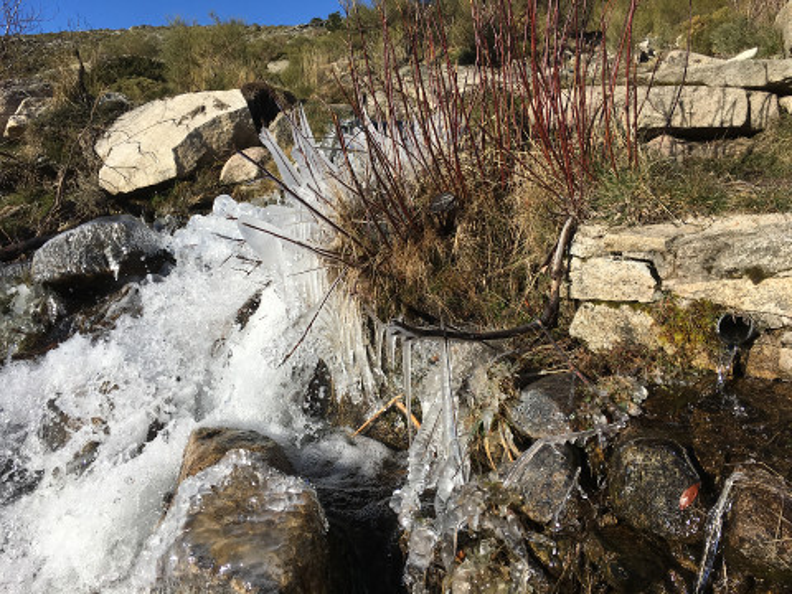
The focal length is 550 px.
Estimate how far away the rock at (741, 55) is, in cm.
523.8
